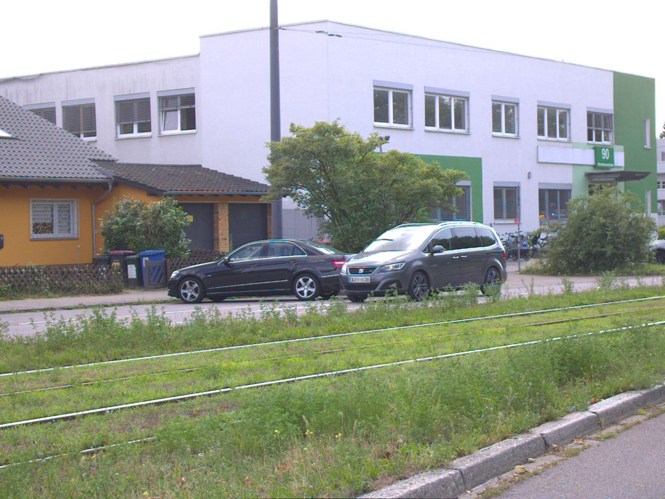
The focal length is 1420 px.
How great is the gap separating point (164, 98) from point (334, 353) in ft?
142

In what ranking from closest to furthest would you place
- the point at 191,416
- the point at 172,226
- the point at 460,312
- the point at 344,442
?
the point at 344,442 → the point at 191,416 → the point at 460,312 → the point at 172,226

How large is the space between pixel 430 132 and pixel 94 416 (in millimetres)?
47341

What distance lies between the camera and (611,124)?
71.3 metres

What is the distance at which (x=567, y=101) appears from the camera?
2648 inches

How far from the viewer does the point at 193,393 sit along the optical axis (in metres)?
12.9

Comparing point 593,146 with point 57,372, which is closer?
point 57,372

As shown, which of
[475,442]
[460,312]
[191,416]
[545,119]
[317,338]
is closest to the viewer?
[475,442]

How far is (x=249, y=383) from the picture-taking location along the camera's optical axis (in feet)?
44.5

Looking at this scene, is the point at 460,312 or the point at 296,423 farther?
the point at 460,312

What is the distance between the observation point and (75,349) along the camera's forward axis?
662 inches

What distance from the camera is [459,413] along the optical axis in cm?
948

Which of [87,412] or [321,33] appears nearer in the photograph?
[87,412]

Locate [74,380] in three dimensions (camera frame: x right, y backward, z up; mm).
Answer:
(-2582, -14265, -1297)

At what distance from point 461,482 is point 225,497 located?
4.20ft

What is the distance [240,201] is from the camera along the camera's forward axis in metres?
48.8

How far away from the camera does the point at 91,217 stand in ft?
155

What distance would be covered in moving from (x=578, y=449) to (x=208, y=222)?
129 ft

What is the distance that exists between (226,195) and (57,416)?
3682 centimetres

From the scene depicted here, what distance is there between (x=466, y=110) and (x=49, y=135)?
62.7 ft

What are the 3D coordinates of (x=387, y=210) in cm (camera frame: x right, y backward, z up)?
(148, -3852, 105)

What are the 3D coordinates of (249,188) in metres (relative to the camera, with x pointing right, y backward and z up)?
(-2.80, -48.38, 2.07)

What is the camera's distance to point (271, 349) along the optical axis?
57.5ft
